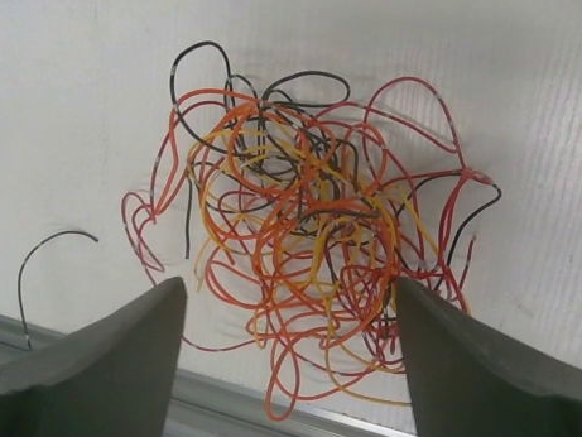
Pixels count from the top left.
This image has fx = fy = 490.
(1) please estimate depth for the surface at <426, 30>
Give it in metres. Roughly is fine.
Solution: 0.22 metres
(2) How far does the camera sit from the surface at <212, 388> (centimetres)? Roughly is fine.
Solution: 30 centimetres
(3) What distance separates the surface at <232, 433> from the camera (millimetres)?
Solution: 296 millimetres
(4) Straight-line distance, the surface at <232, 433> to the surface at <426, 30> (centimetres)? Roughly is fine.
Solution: 25 centimetres
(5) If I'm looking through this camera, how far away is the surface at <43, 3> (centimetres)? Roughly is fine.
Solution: 29 centimetres
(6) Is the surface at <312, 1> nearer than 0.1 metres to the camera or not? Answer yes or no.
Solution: No
